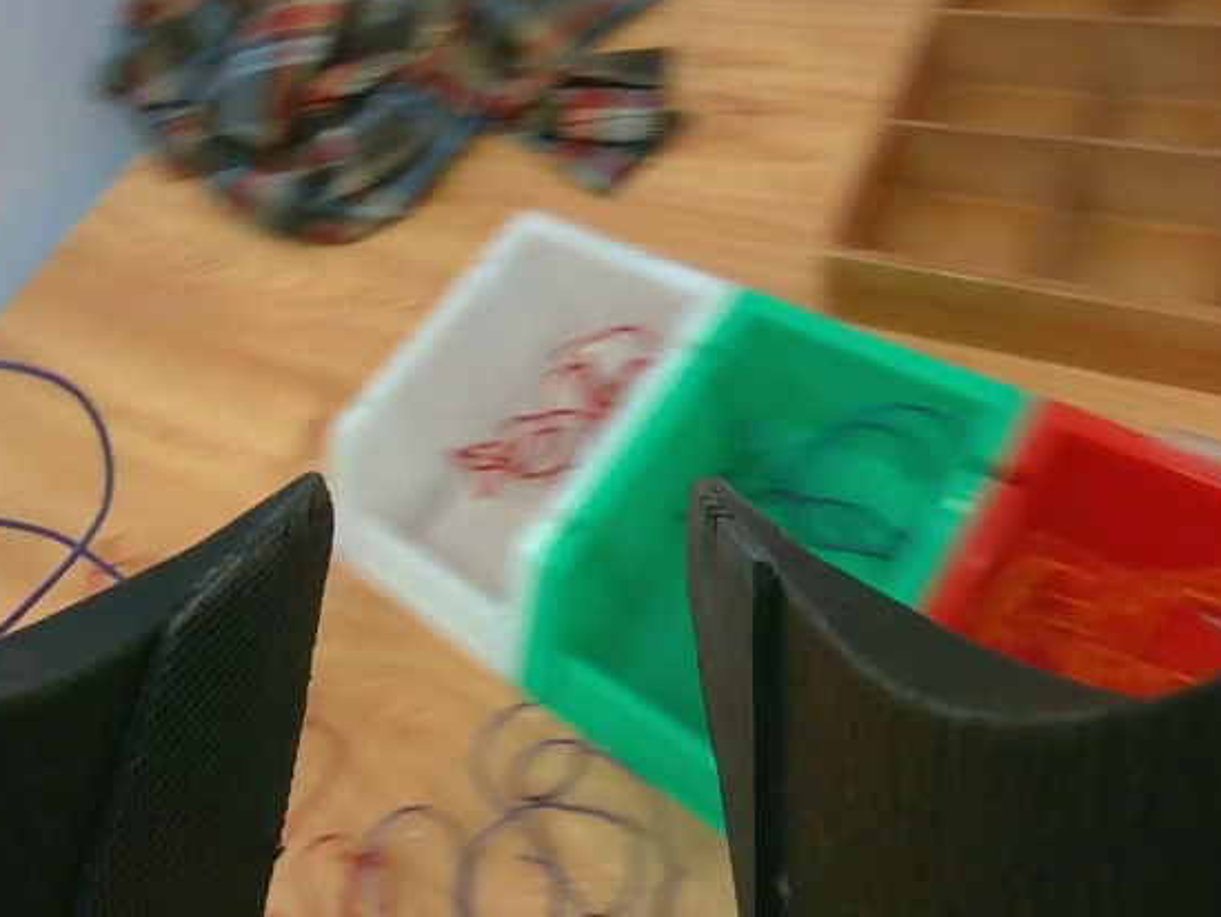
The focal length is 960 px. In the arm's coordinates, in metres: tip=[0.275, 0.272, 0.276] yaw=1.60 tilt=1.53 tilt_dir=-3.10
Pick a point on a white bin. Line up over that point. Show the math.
White bin: pixel (607, 283)
Where the gripper would land: (741, 858)
Error right in the image: about -0.025 m
Error up in the image: about 0.236 m
Image right, in the arm's axes = (cos(yaw), sin(yaw)) = (cos(1.60), sin(1.60)) = (-0.029, 1.000)
Image up, in the arm's axes = (-sin(yaw), cos(yaw)) = (-1.000, -0.029)
Move = error right * image right + error up * image up = -0.025 * (-0.029, 1.000) + 0.236 * (-1.000, -0.029) = (-0.235, -0.032) m
Goal = tip + move = (0.275, 0.272) + (-0.235, -0.032) = (0.040, 0.240) m
Distance to move = sqrt((-0.235)^2 + (-0.032)^2) = 0.237 m
Lined up before moving (within 0.02 m)? 0.237 >= 0.02, so no
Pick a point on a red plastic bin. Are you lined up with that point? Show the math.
Red plastic bin: pixel (1148, 567)
Where the gripper would land: (741, 858)
Error right in the image: about 0.158 m
Error up in the image: about 0.080 m
Image right, in the arm's axes = (cos(yaw), sin(yaw)) = (cos(1.60), sin(1.60)) = (-0.029, 1.000)
Image up, in the arm's axes = (-sin(yaw), cos(yaw)) = (-1.000, -0.029)
Move = error right * image right + error up * image up = 0.158 * (-0.029, 1.000) + 0.080 * (-1.000, -0.029) = (-0.085, 0.156) m
Goal = tip + move = (0.275, 0.272) + (-0.085, 0.156) = (0.190, 0.428) m
Distance to move = sqrt((-0.085)^2 + 0.156^2) = 0.178 m
Lined up (within 0.02 m)? 0.178 >= 0.02, so no
